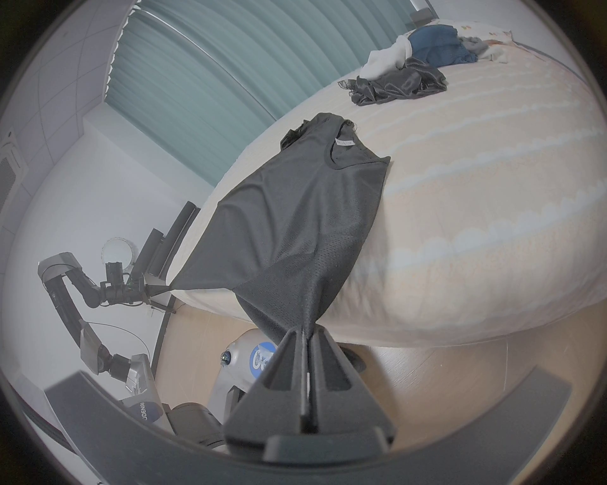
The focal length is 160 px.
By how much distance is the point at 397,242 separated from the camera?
0.403 ft

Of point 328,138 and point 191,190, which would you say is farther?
point 191,190

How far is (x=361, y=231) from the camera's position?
13.6 cm

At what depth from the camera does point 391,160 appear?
171 mm

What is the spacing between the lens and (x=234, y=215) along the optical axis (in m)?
0.399

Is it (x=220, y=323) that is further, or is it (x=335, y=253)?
(x=220, y=323)

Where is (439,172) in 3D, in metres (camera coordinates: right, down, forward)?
(0.131, -0.067, 0.122)

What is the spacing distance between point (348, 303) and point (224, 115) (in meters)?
2.215

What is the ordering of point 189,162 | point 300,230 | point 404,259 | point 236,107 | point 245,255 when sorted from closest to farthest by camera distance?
1. point 404,259
2. point 300,230
3. point 245,255
4. point 236,107
5. point 189,162

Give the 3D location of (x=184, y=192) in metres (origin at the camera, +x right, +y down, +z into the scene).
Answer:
(-1.754, -0.736, 2.026)

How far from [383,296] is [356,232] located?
57 mm

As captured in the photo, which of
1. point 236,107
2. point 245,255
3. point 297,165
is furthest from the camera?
point 236,107

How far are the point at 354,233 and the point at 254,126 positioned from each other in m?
2.067

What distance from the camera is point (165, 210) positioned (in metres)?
1.856

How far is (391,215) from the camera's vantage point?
13.8 centimetres

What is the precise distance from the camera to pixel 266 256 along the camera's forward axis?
22.1 cm

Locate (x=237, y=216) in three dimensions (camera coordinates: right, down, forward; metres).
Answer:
(-0.158, -0.063, 0.376)

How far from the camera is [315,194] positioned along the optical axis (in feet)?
0.704

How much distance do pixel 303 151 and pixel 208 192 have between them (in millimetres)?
2592

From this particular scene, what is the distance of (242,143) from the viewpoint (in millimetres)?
1792

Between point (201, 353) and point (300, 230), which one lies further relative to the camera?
point (201, 353)

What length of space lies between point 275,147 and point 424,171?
0.572 meters

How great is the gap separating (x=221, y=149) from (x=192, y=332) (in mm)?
2163
